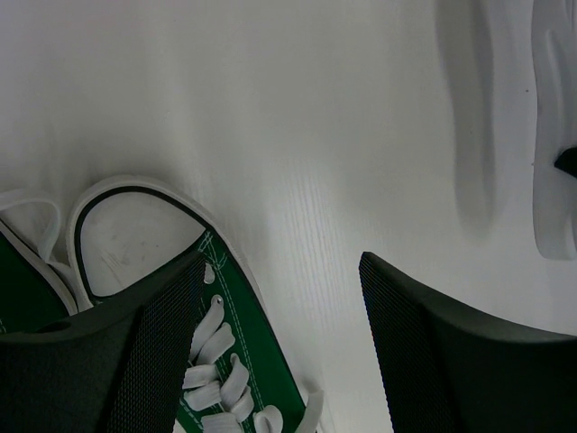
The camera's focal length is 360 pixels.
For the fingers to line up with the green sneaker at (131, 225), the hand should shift 8 cm left.
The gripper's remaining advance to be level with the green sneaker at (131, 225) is 4 cm.
